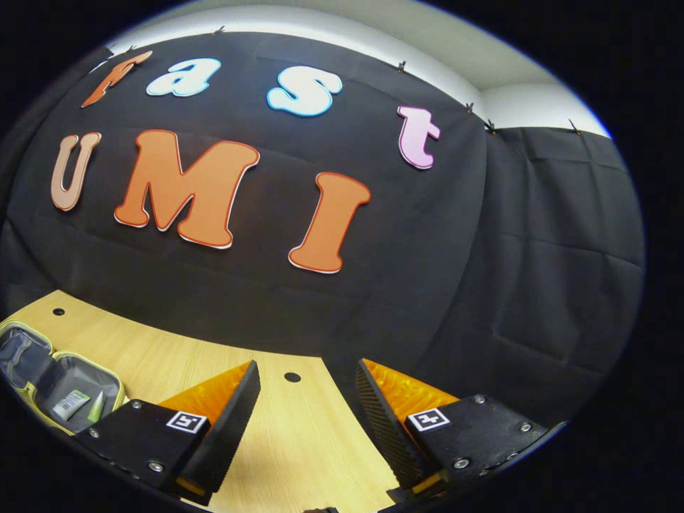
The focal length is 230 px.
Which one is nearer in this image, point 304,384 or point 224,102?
point 224,102

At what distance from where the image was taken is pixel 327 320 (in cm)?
67.2

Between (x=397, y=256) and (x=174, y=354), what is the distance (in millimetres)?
746

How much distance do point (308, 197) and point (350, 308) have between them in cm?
38.5

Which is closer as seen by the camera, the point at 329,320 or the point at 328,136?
the point at 328,136

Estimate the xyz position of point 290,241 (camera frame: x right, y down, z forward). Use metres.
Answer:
(-0.129, -0.042, 0.565)

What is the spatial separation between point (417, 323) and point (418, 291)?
157mm

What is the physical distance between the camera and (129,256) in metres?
0.421

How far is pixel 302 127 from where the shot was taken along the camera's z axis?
19.34 inches

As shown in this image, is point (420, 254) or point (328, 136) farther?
point (420, 254)

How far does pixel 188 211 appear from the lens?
453 millimetres

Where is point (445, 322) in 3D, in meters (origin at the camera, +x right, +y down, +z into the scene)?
(0.425, 0.289, 0.814)

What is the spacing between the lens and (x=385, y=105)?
53.7cm

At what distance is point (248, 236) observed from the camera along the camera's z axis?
52.6cm

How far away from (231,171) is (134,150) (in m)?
0.313

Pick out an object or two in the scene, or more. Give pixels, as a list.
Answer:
- white-and-green skin care tube (70, 404)

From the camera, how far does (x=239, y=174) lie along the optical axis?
0.473m

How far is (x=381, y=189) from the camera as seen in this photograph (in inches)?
23.78
